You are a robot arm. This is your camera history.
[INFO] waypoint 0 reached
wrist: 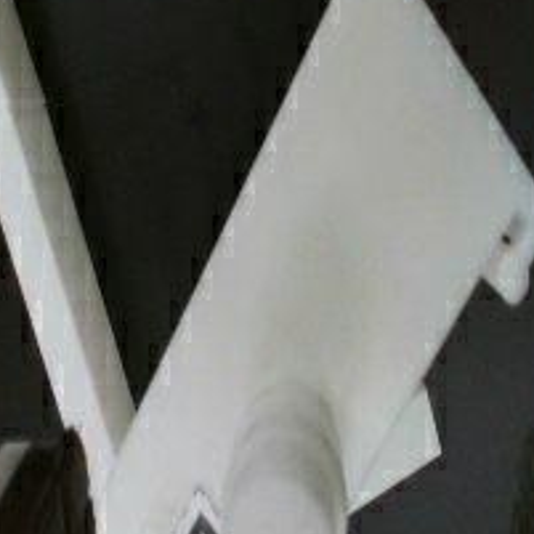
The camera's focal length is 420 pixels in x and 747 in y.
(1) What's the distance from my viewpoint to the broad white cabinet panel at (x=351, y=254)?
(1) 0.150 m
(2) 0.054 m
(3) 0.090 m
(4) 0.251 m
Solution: (3)
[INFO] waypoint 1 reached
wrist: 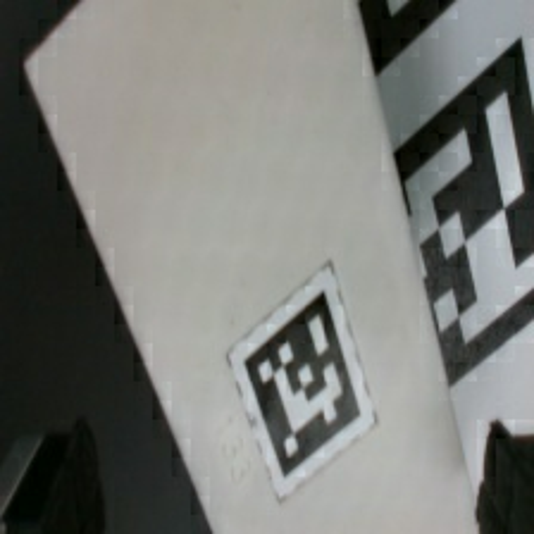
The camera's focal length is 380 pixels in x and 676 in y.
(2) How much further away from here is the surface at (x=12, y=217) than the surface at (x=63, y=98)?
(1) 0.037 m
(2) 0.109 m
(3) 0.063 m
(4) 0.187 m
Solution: (1)
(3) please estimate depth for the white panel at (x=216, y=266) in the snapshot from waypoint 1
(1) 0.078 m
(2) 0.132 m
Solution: (1)
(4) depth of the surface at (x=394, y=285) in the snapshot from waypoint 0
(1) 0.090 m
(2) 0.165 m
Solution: (1)
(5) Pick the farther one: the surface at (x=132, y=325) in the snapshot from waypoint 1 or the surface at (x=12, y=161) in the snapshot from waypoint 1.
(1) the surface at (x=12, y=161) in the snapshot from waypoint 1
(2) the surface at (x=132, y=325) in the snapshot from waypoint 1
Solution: (1)
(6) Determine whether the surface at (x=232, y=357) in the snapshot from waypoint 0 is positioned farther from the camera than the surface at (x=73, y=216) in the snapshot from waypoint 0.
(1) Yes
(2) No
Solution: (2)
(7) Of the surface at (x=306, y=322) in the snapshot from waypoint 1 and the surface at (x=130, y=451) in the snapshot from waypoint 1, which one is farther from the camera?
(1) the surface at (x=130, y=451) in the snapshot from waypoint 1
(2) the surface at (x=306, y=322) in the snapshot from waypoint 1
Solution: (1)
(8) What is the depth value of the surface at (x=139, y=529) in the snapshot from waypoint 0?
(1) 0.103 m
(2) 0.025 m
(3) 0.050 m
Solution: (1)
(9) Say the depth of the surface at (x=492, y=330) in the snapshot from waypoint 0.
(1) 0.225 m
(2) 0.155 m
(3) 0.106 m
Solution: (1)
